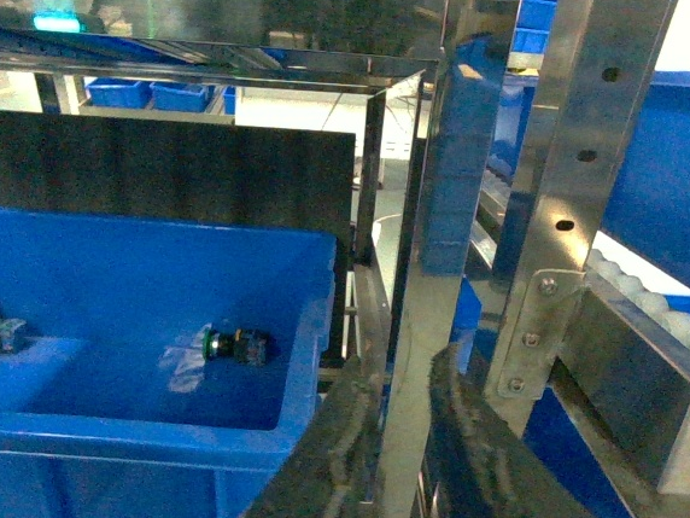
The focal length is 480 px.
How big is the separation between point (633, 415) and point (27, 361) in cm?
61.9

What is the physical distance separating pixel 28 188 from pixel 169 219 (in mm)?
167

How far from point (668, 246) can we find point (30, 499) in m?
0.547

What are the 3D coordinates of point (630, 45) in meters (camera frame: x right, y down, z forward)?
(0.163, -0.122, 0.271)

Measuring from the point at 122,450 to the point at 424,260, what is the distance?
7.90 inches

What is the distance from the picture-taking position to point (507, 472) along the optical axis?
67 millimetres

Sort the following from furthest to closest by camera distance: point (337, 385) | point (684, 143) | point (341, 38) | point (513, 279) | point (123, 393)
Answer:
1. point (123, 393)
2. point (684, 143)
3. point (513, 279)
4. point (341, 38)
5. point (337, 385)

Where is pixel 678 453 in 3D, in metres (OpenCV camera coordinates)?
(0.172, 0.100, 0.245)

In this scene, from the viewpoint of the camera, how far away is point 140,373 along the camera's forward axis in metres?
0.563

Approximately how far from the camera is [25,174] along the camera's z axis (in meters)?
0.564

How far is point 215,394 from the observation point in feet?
1.770

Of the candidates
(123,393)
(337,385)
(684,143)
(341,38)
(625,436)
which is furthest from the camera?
(123,393)

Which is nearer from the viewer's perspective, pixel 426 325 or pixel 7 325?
pixel 426 325

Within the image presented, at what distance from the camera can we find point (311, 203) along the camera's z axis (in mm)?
565

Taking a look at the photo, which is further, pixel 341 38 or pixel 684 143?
pixel 684 143

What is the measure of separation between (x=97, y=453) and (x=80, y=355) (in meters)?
0.396

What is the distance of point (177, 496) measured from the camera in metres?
0.273

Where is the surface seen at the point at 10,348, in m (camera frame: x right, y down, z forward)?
(-0.400, 0.107, 0.583)

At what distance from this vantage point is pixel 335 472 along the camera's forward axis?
6.8 centimetres

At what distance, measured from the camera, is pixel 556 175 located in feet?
1.022

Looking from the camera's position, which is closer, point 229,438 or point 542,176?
point 229,438

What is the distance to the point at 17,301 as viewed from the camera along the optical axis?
602mm

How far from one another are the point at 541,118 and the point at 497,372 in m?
0.202
